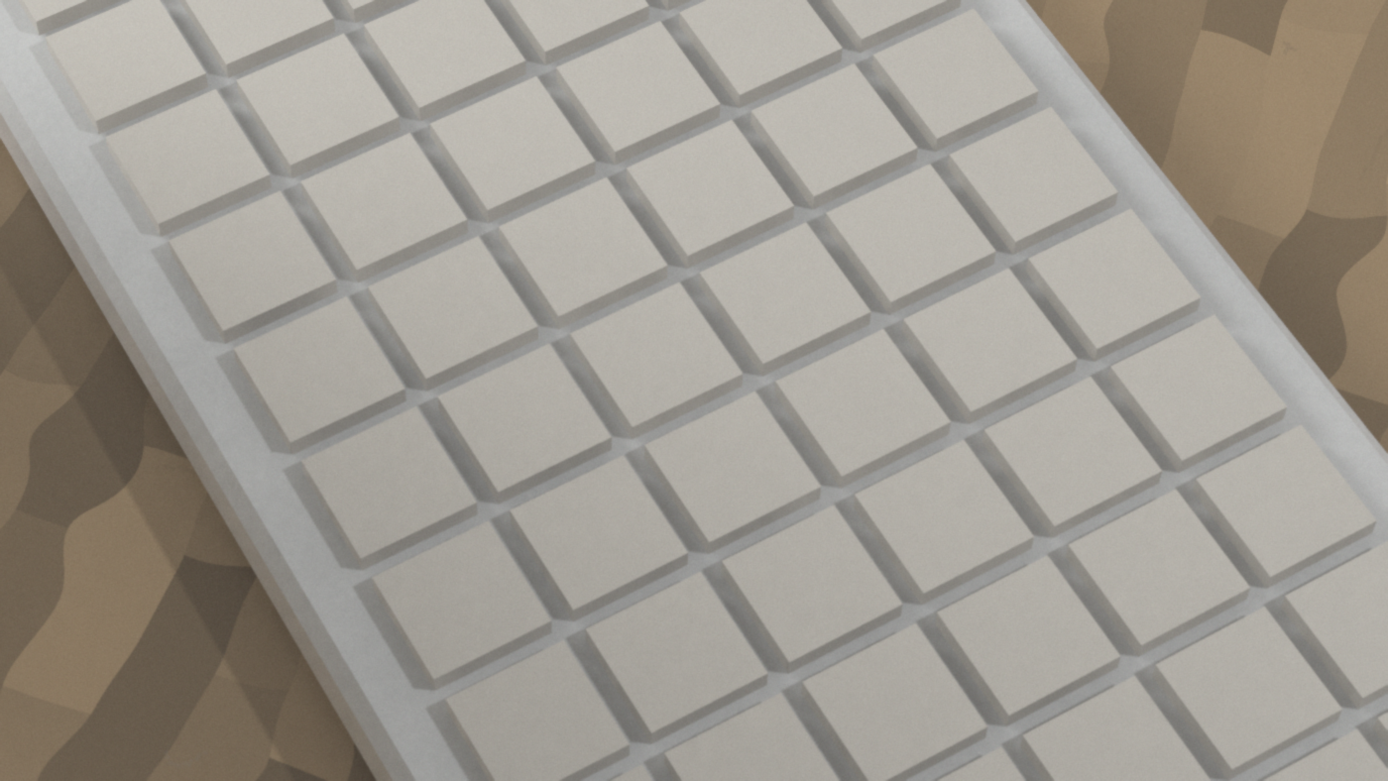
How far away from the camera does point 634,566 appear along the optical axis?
418 millimetres

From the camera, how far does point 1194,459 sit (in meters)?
0.43

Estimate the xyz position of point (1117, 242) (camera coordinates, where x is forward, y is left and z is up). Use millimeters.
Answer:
(444, -55, 19)

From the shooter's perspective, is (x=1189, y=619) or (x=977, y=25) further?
(x=977, y=25)

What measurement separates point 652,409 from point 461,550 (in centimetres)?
3.1

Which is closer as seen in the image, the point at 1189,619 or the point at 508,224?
the point at 1189,619

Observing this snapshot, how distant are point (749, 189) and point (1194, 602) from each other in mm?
81

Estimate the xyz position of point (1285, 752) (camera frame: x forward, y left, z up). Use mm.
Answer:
(409, -70, -43)

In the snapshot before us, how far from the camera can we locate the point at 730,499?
42.3 cm

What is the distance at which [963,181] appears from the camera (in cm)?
45.1

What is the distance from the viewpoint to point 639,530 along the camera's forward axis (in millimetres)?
420

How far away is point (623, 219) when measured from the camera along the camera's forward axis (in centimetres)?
44.5

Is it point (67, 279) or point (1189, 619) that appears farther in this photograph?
point (67, 279)

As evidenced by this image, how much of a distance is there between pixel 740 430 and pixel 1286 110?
10.1 cm

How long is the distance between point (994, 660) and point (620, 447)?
0.181ft

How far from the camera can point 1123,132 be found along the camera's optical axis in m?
0.46

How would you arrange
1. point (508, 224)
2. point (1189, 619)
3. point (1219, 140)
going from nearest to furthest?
point (1189, 619), point (508, 224), point (1219, 140)

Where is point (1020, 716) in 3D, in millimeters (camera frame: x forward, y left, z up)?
(410, -39, -39)

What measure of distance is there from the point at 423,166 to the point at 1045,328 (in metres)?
0.08

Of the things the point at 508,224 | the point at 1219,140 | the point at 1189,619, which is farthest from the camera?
the point at 1219,140

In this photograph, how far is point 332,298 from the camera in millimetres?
441

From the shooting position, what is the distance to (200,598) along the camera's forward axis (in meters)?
0.43

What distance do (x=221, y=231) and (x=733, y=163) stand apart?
0.220 ft
